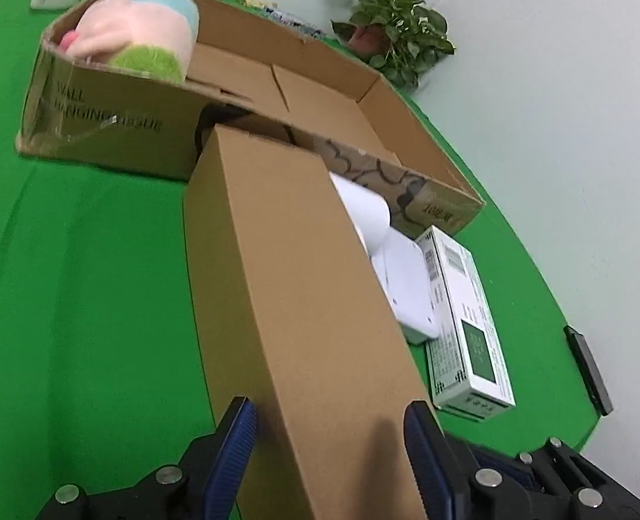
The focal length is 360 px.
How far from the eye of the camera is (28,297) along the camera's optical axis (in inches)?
5.05

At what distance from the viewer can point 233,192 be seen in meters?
0.166

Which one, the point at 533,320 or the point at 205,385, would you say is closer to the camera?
the point at 205,385

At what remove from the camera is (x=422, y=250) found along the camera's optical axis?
332 mm

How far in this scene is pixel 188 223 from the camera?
0.673ft

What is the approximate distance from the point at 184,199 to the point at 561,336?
24.86 inches

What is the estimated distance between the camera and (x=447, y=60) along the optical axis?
1.009 meters

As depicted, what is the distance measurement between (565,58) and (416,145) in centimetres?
65.7

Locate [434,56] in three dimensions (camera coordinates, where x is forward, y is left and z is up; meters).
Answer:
(1.016, -0.366, 0.687)

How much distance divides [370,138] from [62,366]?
0.474m

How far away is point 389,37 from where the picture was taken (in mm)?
952

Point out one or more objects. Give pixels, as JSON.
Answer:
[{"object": "green-covered desk", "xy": [6, 287]}]

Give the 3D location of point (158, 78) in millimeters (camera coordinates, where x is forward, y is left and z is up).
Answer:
(172, 91, 106)

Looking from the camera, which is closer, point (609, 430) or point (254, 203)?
point (254, 203)

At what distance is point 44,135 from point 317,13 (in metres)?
1.225

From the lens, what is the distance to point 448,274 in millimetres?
295

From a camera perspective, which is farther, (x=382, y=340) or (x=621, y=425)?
(x=621, y=425)

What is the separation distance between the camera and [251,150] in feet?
0.666
